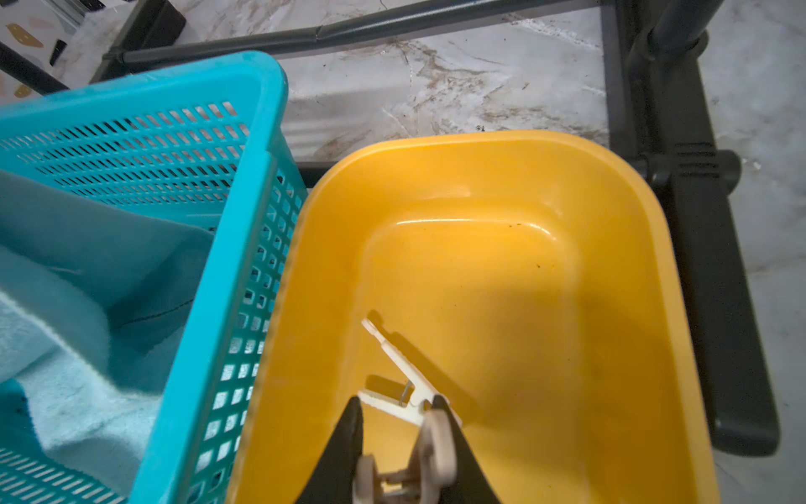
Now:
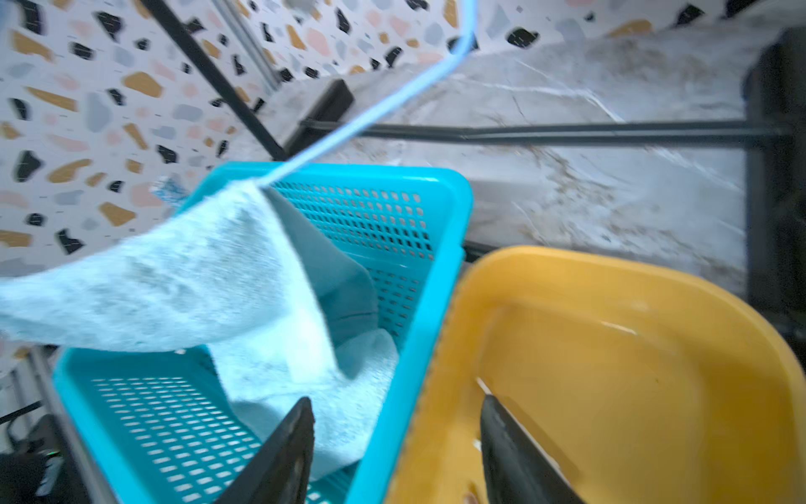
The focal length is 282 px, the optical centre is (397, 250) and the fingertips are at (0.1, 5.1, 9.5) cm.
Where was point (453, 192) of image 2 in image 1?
[259, 80]
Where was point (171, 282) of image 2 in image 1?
out of view
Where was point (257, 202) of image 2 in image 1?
out of view
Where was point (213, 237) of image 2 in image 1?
out of view
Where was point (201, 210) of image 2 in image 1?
out of view
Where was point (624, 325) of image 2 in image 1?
[504, 216]
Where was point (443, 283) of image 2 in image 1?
[243, 206]
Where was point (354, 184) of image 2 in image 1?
[142, 107]
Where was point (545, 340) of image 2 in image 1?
[429, 256]
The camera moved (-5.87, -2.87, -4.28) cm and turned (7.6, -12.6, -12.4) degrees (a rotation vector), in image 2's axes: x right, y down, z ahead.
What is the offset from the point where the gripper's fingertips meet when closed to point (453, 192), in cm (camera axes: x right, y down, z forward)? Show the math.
Same point in image 1: (259, 80)
Lens distortion: small
Without the rotation = (259, 80) rotated by (-7.6, 12.6, 12.4) degrees = (365, 120)
Parallax in x = 365 - 453 = -88 px
Pixels from centre = 365 - 397 = -32 px
Depth = (focal length * move right - pixels from centre * move ahead) / parallax = (282 * (-5.87) - (-32) * (-4.28)) / (-88) = (-1655.34 - 136.96) / (-88) = -1792.3 / (-88) = 20.4 cm
Right of the camera ~ 4.1 cm
Down from the camera ~ -3.9 cm
From the fingertips = (right, down, depth) - fingertips = (4.1, -3.9, 20.4) - (0.1, 5.1, 9.5) = (4.0, -9.0, 10.9) cm
Between the fingers? no
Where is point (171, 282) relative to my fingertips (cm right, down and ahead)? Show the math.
Same point in image 1: out of view, so can't triangulate
Depth ~ 17.4 cm
Right of the camera ~ -13.9 cm
Down from the camera ~ 1.8 cm
From the fingertips = (right, down, depth) - fingertips = (-13.9, 1.8, 17.4) - (0.1, 5.1, 9.5) = (-14.0, -3.3, 7.9) cm
Between the fingers? no
